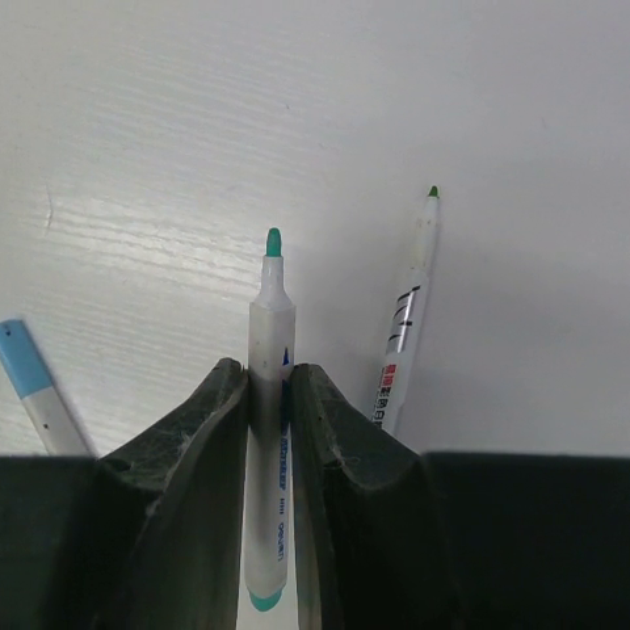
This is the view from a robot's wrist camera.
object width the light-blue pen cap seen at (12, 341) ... 1.3 centimeters
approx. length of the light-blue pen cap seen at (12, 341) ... 3.0 centimeters
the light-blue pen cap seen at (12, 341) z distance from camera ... 19.8 centimeters
